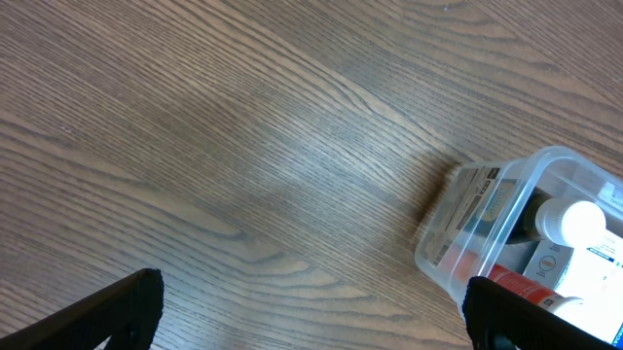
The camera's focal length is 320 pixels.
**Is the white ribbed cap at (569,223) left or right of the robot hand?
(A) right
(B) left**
A

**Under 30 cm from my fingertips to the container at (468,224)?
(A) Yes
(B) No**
A

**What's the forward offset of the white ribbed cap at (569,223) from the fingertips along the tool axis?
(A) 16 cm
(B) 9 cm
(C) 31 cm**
B

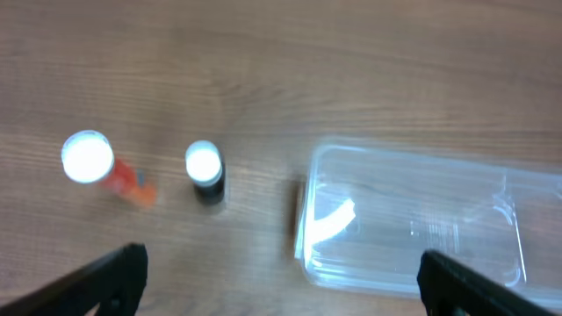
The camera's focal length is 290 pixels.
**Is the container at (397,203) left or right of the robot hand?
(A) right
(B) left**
A

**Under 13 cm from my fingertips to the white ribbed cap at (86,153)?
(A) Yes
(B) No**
B

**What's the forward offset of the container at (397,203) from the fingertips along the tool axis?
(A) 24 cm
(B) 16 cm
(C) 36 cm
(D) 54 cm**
A

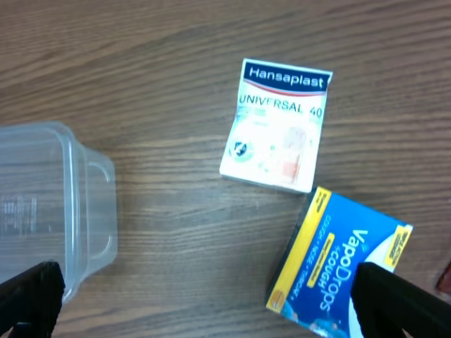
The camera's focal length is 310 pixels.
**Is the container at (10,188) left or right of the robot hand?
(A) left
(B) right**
A

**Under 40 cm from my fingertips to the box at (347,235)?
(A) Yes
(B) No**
A

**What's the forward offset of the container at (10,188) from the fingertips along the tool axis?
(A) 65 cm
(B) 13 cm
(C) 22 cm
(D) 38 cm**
C

